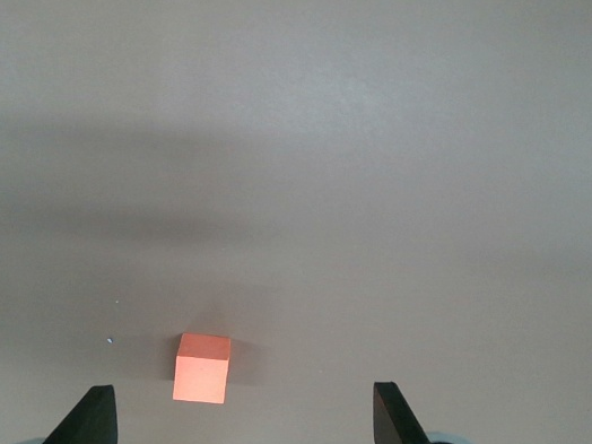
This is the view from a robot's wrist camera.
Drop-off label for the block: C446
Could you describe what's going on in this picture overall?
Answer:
A small orange-pink cube sits on a plain grey surface, with soft shadows around it. Two dark gripper fingers poke in from the bottom edge, one on each side of the cube. The rest of the surface is mostly empty apart from a tiny speck or two.
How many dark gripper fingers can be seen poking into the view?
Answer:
There are two dark gripper fingers.
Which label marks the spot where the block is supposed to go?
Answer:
C446
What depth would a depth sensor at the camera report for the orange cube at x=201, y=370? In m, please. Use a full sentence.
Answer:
As far as I can tell, the orange cube at x=201, y=370 is 0.510 meters from the camera.
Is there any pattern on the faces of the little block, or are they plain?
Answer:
Plain, with no pattern visible.
